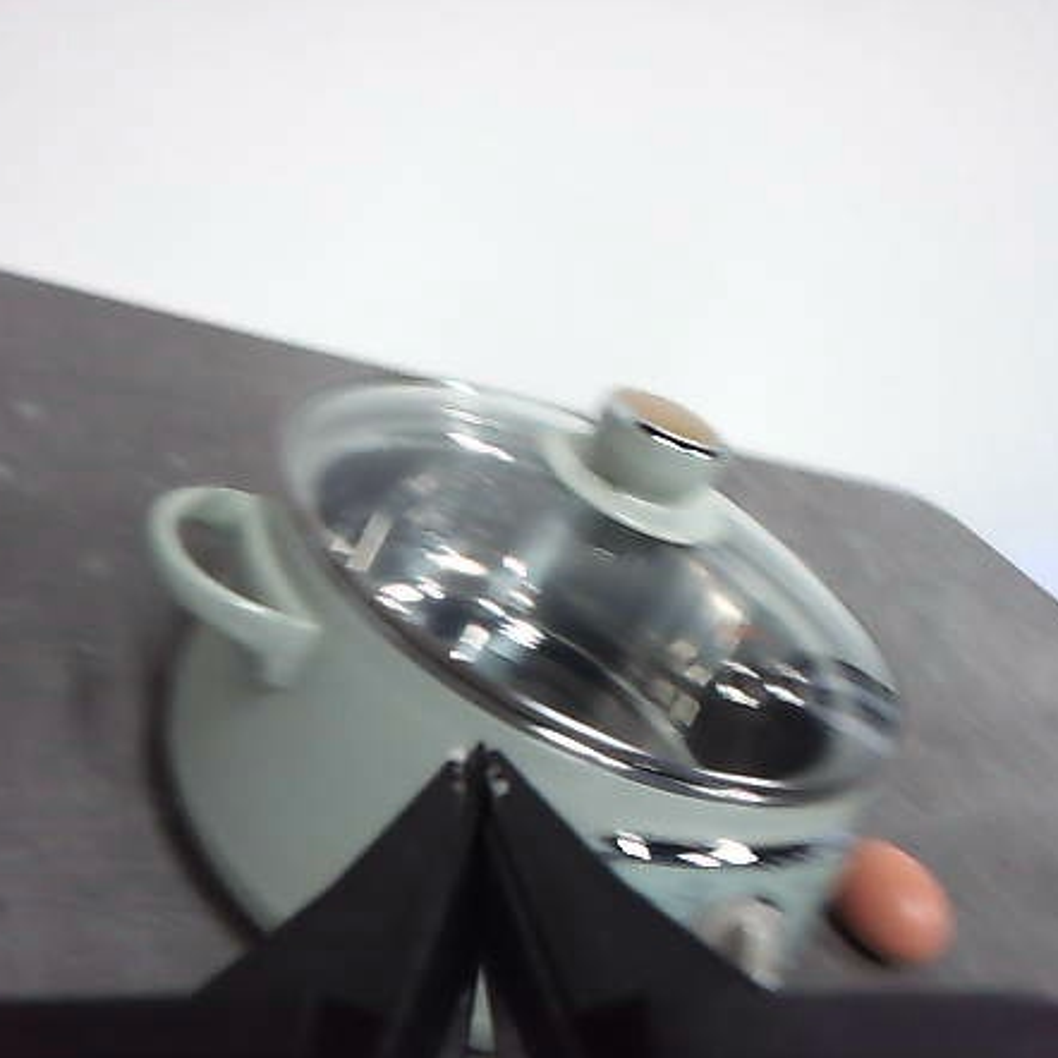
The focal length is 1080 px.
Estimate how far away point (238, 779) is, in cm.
33.6
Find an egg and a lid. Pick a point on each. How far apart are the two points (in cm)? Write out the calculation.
Egg: at (894, 903), depth ≈ 48.5 cm
Lid: at (621, 664), depth ≈ 48.0 cm
Difference in the image plane ≈ 16.1 cm
Depth difference = 48.5 − 48.0 = 0.5 cm
Distance = √(difference in the image plane² + depth difference²) = √(16.1² + 0.5²) = 16.1 cm
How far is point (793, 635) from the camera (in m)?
0.443
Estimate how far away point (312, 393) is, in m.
0.765
